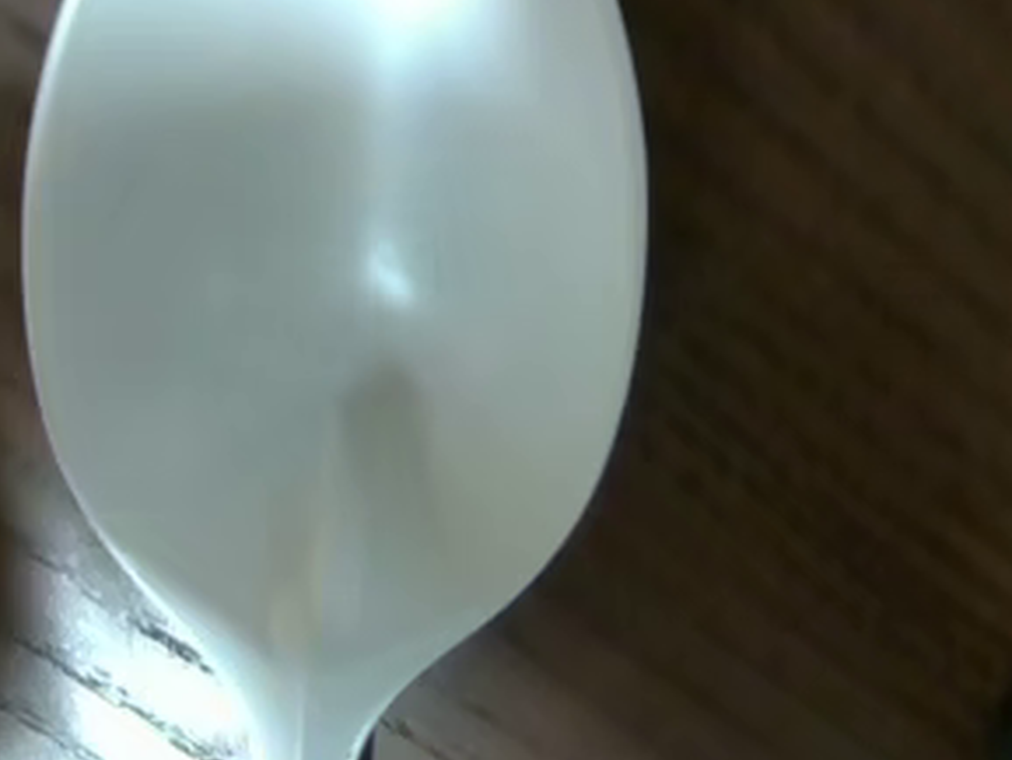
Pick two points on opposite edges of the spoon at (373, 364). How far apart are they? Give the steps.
True size ≈ 4.3 cm
Opposite edges: (36, 364), (628, 364)
Size in pixels = 628 − 36 = 592 px
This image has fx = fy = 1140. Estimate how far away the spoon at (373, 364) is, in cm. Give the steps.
Depth = focal length × true size / size in pixels = 1140 × 4.3 / 592 = 8.3 cm
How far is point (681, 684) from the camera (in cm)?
9.5
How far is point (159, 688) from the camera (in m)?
0.094
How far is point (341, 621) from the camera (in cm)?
9.0
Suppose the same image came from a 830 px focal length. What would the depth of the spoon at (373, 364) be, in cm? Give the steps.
Depth = focal length × true size / size in pixels = 830 × 4.3 / 592 = 6.0 cm
